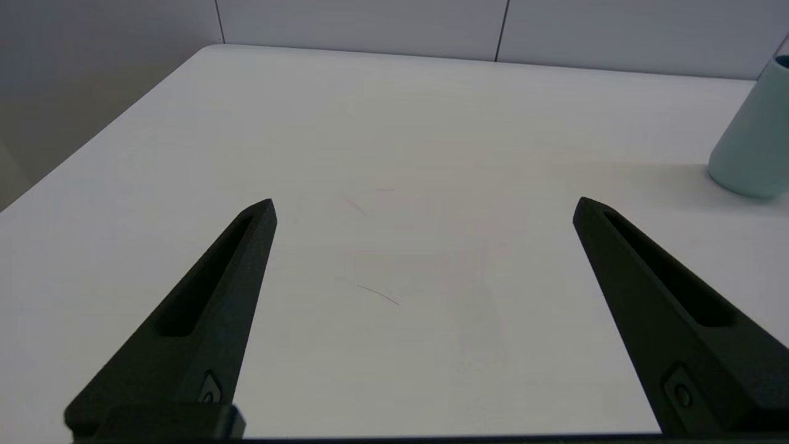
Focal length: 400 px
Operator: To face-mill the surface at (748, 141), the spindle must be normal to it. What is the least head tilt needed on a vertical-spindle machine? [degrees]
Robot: 86°
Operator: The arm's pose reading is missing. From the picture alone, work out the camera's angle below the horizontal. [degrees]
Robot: 40°
